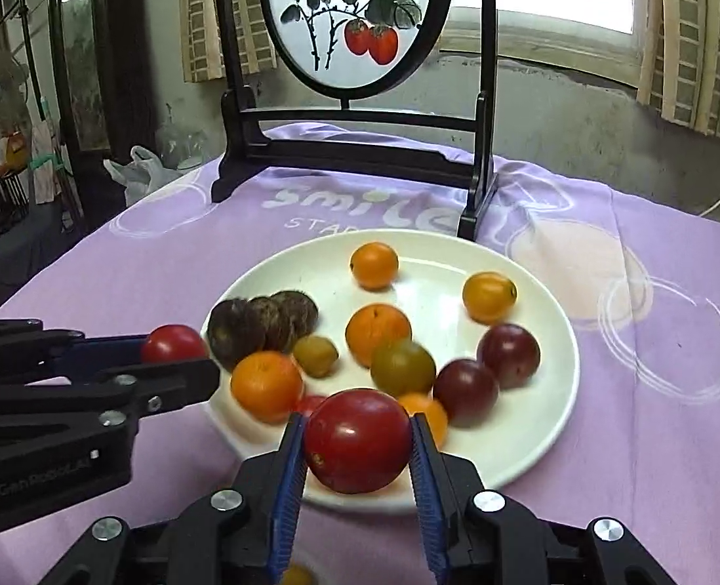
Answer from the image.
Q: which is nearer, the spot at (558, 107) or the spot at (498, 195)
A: The spot at (498, 195)
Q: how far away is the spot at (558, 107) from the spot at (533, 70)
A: ~4 inches
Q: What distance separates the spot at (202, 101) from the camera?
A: ~52 inches
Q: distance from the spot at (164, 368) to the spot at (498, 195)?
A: ~18 inches
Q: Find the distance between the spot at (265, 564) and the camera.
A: ~2 inches
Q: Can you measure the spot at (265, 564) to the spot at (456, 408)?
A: ~7 inches
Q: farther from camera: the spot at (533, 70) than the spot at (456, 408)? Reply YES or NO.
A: YES
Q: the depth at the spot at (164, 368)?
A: ~5 inches
